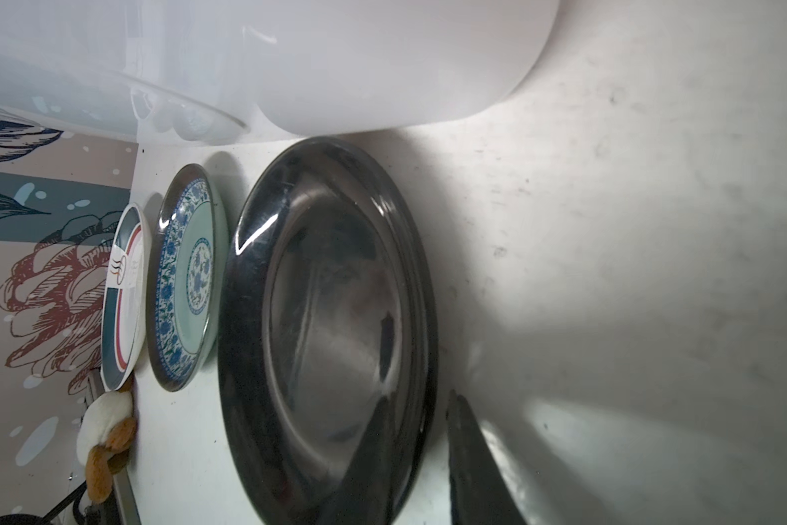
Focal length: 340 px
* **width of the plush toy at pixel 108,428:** 4.9 cm.
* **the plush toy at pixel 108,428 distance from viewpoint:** 32.2 cm.
